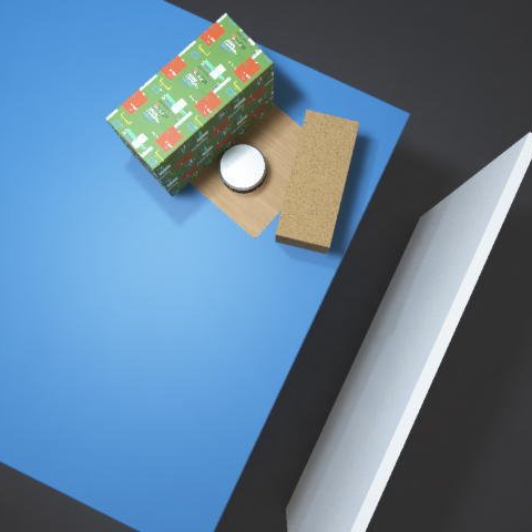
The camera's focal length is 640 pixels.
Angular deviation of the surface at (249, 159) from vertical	90 degrees
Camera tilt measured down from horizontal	84 degrees
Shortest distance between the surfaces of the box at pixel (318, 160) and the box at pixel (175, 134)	6.6 centimetres
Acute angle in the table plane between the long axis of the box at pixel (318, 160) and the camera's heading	18 degrees
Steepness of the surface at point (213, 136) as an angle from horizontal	90 degrees
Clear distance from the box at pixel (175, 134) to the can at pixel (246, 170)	0.8 centimetres
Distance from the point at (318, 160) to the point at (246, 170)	13.2 centimetres
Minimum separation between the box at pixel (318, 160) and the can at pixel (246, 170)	4.4 centimetres
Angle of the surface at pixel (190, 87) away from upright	90 degrees
